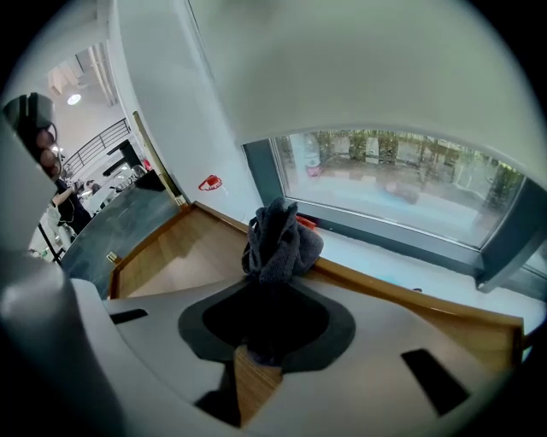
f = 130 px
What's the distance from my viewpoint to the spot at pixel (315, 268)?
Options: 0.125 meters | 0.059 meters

0.125 meters

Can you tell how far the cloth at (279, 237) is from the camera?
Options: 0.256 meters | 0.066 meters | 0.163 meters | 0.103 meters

0.103 meters

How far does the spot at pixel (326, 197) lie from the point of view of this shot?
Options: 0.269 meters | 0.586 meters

0.586 meters

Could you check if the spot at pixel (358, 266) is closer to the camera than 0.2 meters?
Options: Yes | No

No

